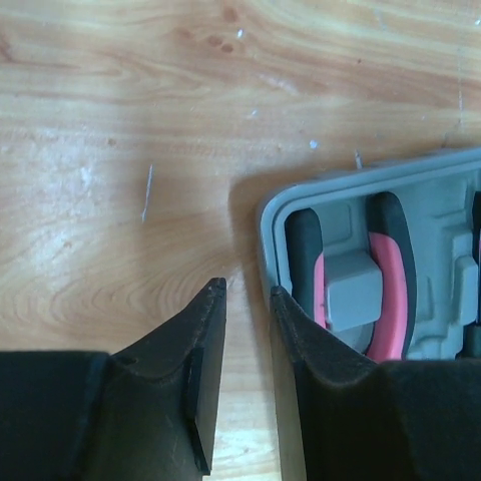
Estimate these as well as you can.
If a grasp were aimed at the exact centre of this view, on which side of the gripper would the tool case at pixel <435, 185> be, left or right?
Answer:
right
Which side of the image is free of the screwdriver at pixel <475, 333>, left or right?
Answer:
left
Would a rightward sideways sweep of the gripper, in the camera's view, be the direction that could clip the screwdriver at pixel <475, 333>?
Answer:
yes
